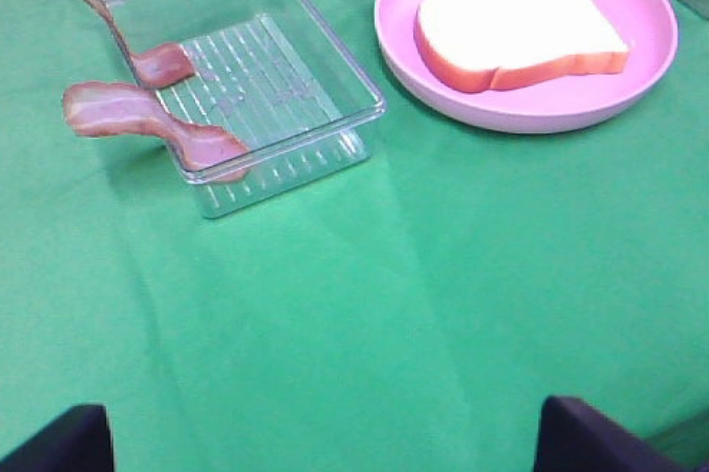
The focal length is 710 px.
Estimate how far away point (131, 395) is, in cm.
37.9
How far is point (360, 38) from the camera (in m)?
0.541
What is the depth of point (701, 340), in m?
0.392
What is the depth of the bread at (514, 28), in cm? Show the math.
True size ~ 13.0 cm
Edge pixels: (417, 43), (601, 15)
Size in pixels = sqrt((601 - 417)**2 + (43 - 15)**2) = 186 px
Distance from the camera = focal length * true size / size in pixels = 710 * 13.0 / 186 = 49.6 cm
